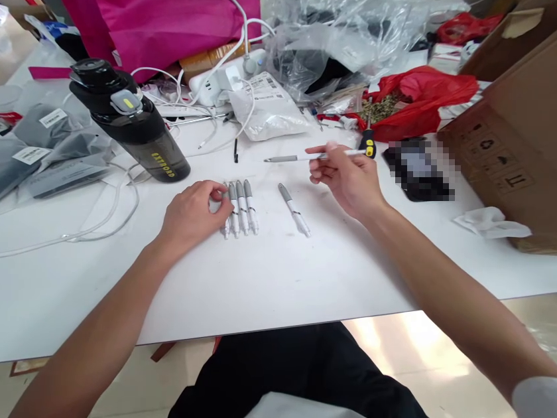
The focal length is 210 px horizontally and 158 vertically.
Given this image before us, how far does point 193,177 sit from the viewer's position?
0.405 metres

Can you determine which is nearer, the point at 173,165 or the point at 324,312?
the point at 324,312

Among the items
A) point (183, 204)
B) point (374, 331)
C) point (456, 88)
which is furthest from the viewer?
point (374, 331)

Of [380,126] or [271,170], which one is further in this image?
[380,126]

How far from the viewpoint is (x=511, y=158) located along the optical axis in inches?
15.31

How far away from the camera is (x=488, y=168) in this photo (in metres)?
0.423

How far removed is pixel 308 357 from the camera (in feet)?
1.111

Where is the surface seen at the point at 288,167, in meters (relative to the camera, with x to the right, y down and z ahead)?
(0.018, -0.113, 0.441)

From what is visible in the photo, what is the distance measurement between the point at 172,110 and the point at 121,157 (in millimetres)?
193

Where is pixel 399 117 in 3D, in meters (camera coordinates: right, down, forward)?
(0.230, -0.232, 0.432)

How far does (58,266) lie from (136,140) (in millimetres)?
290

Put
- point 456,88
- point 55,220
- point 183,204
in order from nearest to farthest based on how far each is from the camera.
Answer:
point 183,204
point 55,220
point 456,88

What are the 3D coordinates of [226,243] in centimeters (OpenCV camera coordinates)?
(-8.8, 7.5, 33.7)

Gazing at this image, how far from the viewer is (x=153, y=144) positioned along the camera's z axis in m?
0.302

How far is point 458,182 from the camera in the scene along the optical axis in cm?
46.6

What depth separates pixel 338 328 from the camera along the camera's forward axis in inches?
15.16

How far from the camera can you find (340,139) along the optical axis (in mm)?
488

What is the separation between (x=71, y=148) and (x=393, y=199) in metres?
0.633

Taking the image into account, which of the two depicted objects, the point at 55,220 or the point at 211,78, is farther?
the point at 211,78

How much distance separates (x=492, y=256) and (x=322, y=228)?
29.5cm

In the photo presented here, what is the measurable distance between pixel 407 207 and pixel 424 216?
0.034m

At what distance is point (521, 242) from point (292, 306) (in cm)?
41.0

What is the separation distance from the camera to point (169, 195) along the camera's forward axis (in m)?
0.380
